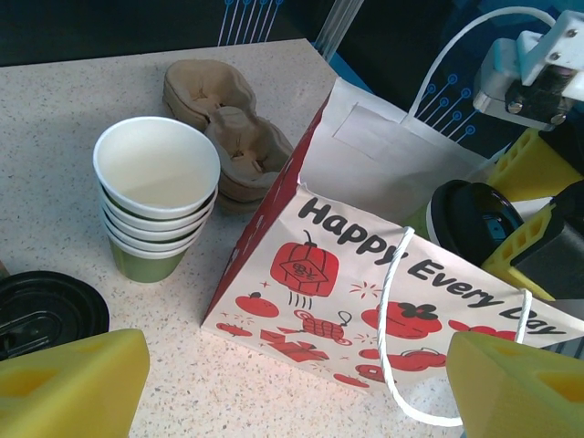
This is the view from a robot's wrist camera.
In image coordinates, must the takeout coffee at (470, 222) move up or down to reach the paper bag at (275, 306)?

down

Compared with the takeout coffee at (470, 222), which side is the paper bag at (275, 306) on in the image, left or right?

left

